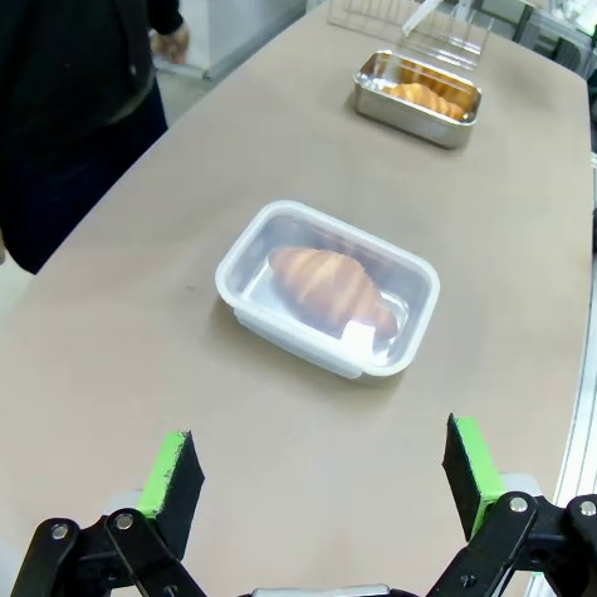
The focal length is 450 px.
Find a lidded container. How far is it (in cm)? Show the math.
Position in the image: (327, 289)
Edge pixels: (233, 246), (421, 336)
Span in pixels = √((421 − 233)² + (336 − 246)²) = 208 px
Physical span ≈ 20.4 cm
Depth = focal length × physical span / span in pixels = 450 × 20.4 / 208 = 44.1 cm
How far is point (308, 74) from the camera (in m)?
0.671
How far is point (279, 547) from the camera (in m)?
0.357
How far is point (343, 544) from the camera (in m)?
0.365
